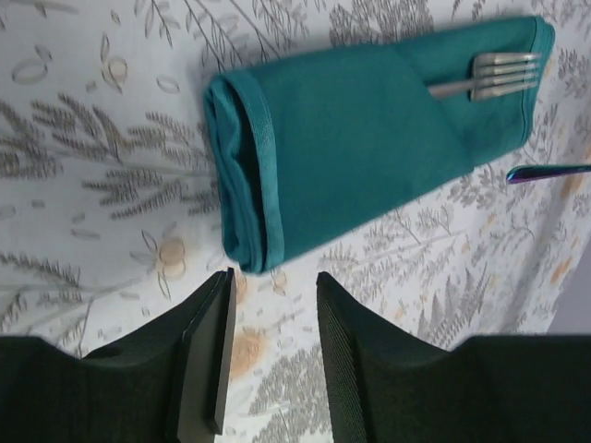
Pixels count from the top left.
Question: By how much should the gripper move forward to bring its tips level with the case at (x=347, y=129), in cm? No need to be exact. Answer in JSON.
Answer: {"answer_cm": 5}

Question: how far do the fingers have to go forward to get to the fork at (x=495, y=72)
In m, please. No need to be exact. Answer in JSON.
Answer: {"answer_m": 0.14}

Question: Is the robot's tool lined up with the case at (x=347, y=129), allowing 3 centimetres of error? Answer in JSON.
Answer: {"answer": false}

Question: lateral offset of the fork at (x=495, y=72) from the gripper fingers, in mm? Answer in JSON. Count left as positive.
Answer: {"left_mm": -132}

